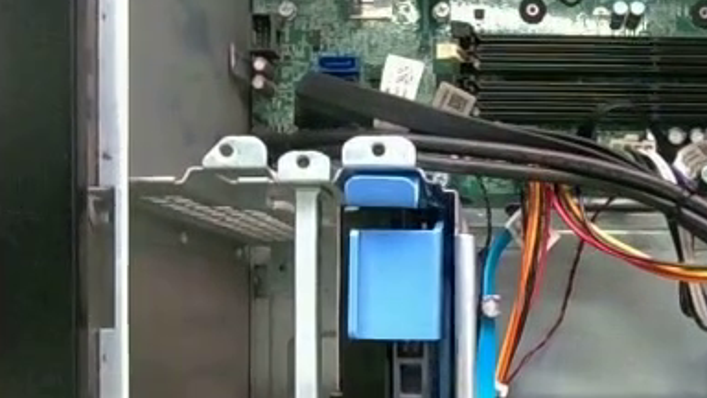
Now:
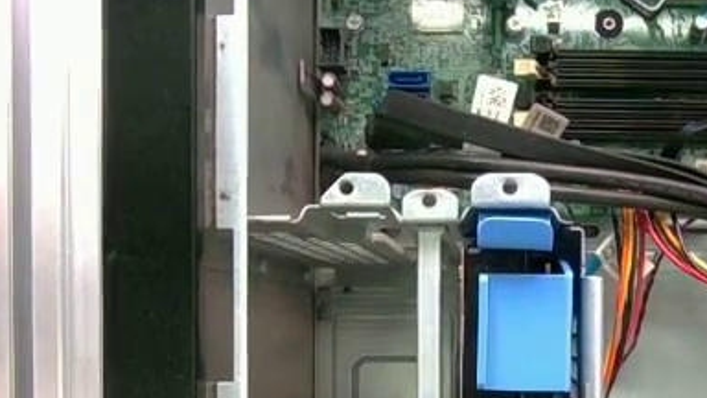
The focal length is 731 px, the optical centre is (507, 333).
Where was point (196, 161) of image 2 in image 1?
[75, 122]
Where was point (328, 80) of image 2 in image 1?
[259, 64]
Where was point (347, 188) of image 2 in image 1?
[226, 151]
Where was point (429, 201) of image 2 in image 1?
[303, 162]
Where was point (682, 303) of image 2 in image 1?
[608, 282]
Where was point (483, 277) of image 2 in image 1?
[354, 232]
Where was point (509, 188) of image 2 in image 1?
[377, 150]
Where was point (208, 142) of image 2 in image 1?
[90, 106]
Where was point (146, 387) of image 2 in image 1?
[29, 332]
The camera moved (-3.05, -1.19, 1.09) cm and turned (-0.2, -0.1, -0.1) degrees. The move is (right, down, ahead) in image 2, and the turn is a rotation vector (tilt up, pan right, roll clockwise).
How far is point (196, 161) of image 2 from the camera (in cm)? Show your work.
In image 1: (75, 122)
Lens distortion: small
Without the rotation = (75, 122) rotated by (0.2, 0.1, 0.1) degrees = (77, 119)
Parallax in x = 77 − 196 = -119 px
Pixels from centre = 77 − 507 = -430 px
Depth = (focal length × move right − pixels from centre × move ahead) ÷ parallax = (731 × (-3.05) − (-430) × 1.09) ÷ (-119) = (-2229.55 − (-468.7)) ÷ (-119) = -1760.85 ÷ (-119) = 14.8 cm
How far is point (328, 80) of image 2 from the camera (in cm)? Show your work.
In image 1: (259, 64)
Lens distortion: small
Without the rotation = (259, 64) rotated by (0.2, 0.1, 0.1) degrees = (261, 61)
Parallax in x = 261 − 328 = -67 px
Pixels from centre = 261 − 507 = -246 px
Depth = (focal length × move right − pixels from centre × move ahead) ÷ parallax = (731 × (-3.05) − (-246) × 1.09) ÷ (-67) = (-2229.55 − (-268.14)) ÷ (-67) = -1961.41 ÷ (-67) = 29.3 cm
